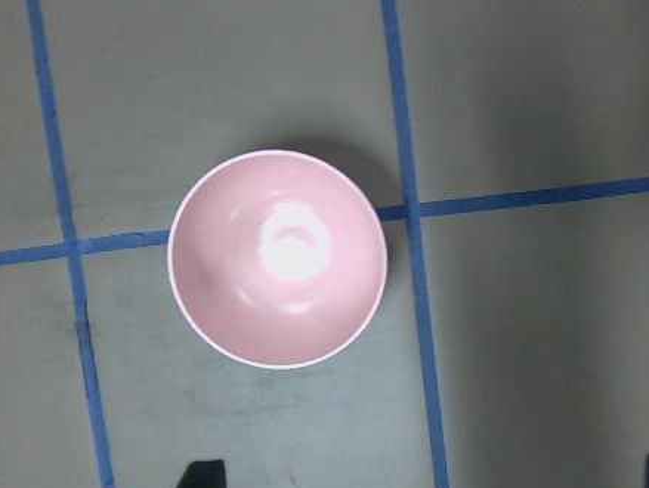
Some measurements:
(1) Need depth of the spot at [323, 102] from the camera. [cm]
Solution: 45.7 centimeters
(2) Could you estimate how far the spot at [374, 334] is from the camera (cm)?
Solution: 47.2 centimeters
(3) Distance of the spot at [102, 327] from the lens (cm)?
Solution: 50.0 centimeters
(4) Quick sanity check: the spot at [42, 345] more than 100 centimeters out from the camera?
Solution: No
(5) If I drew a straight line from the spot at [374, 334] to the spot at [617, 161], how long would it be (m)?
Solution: 0.199 meters
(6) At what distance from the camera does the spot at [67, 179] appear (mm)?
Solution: 490 millimeters
